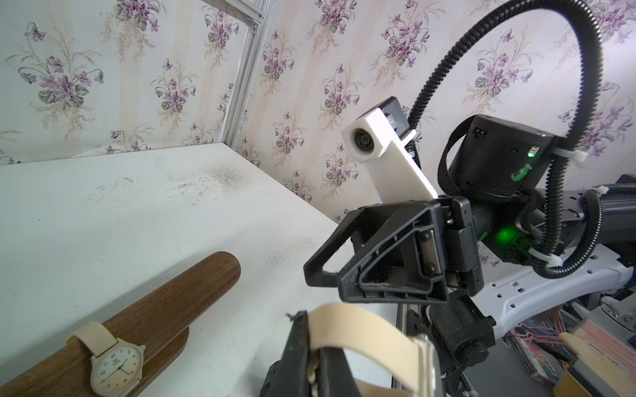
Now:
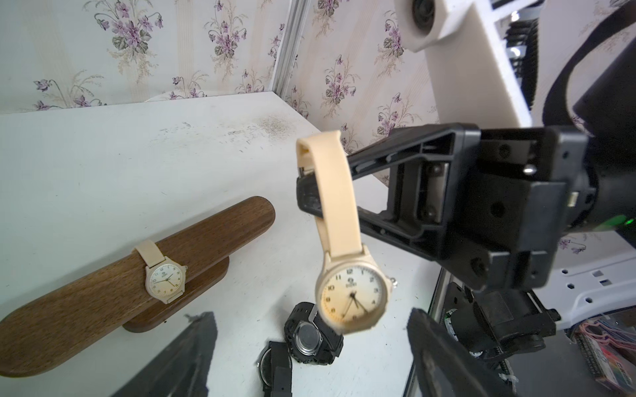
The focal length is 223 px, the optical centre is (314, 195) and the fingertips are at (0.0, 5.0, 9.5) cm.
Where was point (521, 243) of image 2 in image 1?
[467, 266]
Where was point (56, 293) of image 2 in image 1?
out of view
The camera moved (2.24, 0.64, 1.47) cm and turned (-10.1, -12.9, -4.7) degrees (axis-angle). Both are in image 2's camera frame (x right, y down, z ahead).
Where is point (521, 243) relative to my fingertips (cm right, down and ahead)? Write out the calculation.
In image 1: (467, 266)
Lens distortion: small, but non-square pixels can throw off triangulation
Estimated depth: about 9.1 cm
Right of the camera: about 8.5 cm
Down from the camera: about 1.8 cm
From the fingertips = (right, down, depth) - fingertips = (8.5, 1.8, 9.1) - (0.0, 5.0, 9.5) = (8.5, -3.2, -0.4) cm
If I closed now, would that point be between the fingertips? no
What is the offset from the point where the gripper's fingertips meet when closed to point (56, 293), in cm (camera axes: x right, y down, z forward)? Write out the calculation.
In image 1: out of view, so can't triangulate
Estimated depth: about 17.7 cm
Right of the camera: about -20.5 cm
Down from the camera: about 7.3 cm
From the fingertips = (right, down, depth) - fingertips = (-20.5, 7.3, 17.7) - (0.0, 5.0, 9.5) = (-20.5, 2.3, 8.2) cm
If I closed now, would that point be between the fingertips? no
